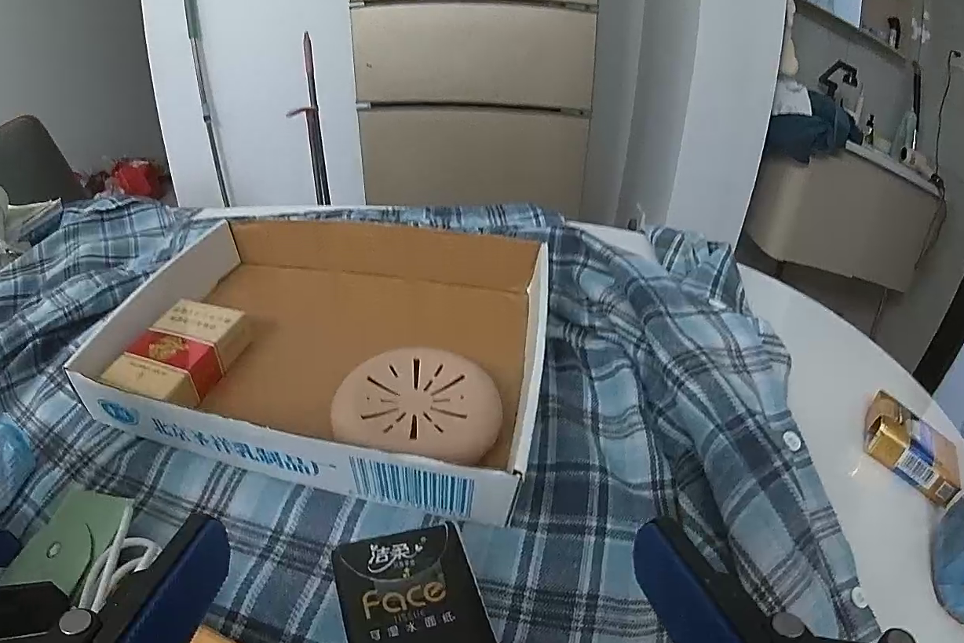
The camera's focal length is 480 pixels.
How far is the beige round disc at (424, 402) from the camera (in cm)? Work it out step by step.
True size ≈ 8.0 cm
Endpoints: (339, 386), (502, 417)
Apparent size = sqrt((502 - 339)^2 + (417 - 386)^2) = 166 px
Distance = focal length * true size / apparent size = 480 * 8.0 / 166 = 23.1 cm
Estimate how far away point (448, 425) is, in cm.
21.5
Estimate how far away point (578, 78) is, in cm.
85.1
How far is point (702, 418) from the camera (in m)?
0.190
